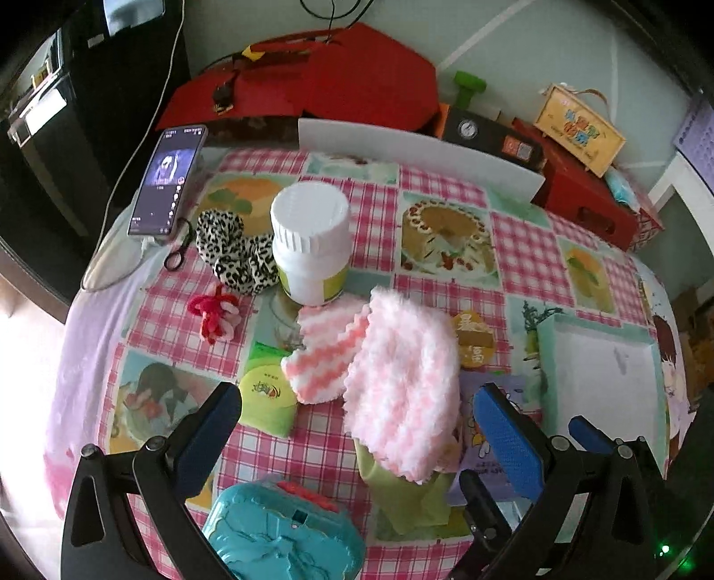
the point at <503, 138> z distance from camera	12.4 in
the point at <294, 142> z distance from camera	18.8 in
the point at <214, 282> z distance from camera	9.4 in
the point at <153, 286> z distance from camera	8.9 in
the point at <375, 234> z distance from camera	11.0 in
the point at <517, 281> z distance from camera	10.7 in
